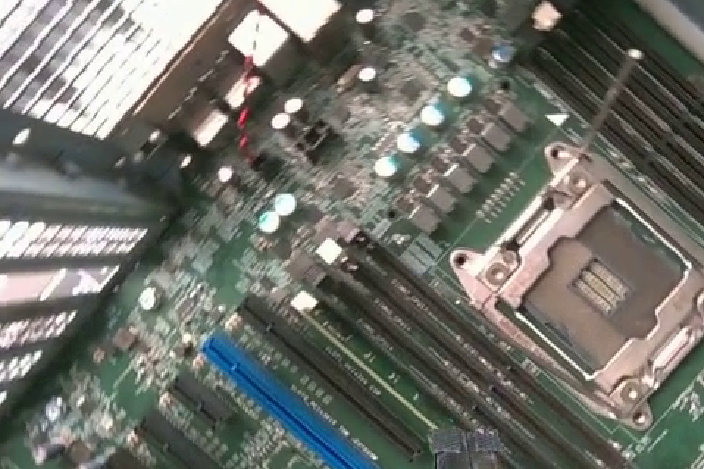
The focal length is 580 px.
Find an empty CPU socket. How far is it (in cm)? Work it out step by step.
Position in the image: (603, 288)
Edge pixels: (519, 215), (681, 360)
Apparent size = √((681 - 519)² + (360 - 215)²) = 217 px
Physical size ≈ 8.5 cm
Depth = focal length × physical size / apparent size = 580 × 8.5 / 217 = 22.7 cm
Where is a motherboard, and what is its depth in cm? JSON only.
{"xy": [403, 193], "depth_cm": 22.8}
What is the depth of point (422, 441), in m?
0.23
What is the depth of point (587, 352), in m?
0.23
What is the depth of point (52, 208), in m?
0.16
